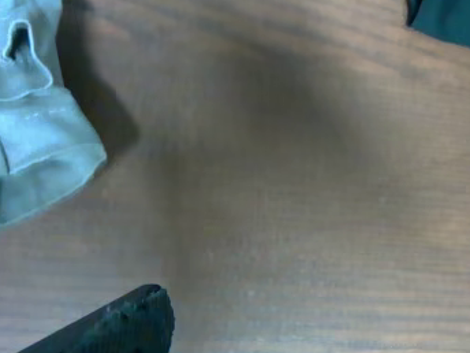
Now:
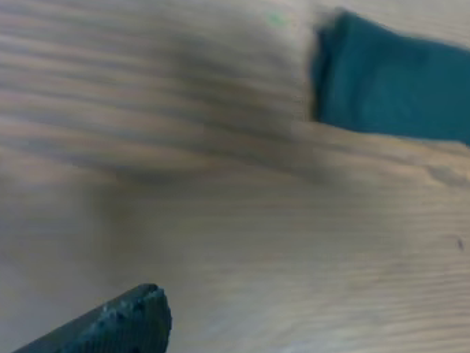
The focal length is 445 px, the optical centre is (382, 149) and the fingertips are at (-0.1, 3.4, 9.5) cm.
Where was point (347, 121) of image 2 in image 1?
[434, 31]
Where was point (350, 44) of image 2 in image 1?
out of view
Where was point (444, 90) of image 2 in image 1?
out of view
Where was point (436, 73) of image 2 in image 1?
out of view
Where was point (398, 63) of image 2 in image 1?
out of view
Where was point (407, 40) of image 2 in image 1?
out of view
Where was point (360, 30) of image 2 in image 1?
out of view
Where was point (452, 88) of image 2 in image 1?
out of view
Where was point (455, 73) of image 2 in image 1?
out of view
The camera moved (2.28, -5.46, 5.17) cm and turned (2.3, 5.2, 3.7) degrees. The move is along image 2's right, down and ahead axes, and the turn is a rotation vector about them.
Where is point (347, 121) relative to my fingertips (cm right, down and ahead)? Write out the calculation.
Same point in image 1: (434, 31)
Lens distortion: small
With the camera's turn undone = (434, 31) rotated by (-2.3, -5.2, -3.7) degrees = (386, 49)
Disparity in y = 49 − 121 = -72 px
Pixels from centre = 49 − 149 = -100 px
Depth = (focal length × move down − pixels from centre × move ahead) ÷ disparity = (445 × (-5.46) − (-100) × 5.17) ÷ (-72) = (-2429.7 − (-517)) ÷ (-72) = -1912.7 ÷ (-72) = 26.6 cm
Right of the camera = (x − centre x) × depth ÷ focal length = (347 − 382) × 26.6 ÷ 445 = -2.1 cm
Down from the camera = (y − centre y) × depth ÷ focal length = (121 − 149) × 26.6 ÷ 445 = -1.7 cm
From the fingertips = (right, down, depth) − fingertips = (-2.1, -1.7, 26.6) − (-0.1, 3.4, 9.5) = (-2.0, -5.1, 17.1) cm
If I closed now, would that point be between the fingertips? no
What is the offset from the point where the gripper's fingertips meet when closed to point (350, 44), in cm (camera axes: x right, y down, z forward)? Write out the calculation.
Same point in image 1: out of view, so can't triangulate
Depth by eye ≈ 27.3 cm
Right of the camera = (x − centre x) × depth ÷ focal length = (350 − 382) × 27.3 ÷ 445 = -2.0 cm
Down from the camera = (y − centre y) × depth ÷ focal length = (44 − 149) × 27.3 ÷ 445 = -6.4 cm
From the fingertips = (right, down, depth) − fingertips = (-2.0, -6.4, 27.3) − (-0.1, 3.4, 9.5) = (-1.9, -9.8, 17.8) cm
If I closed now, would that point be between the fingertips? no
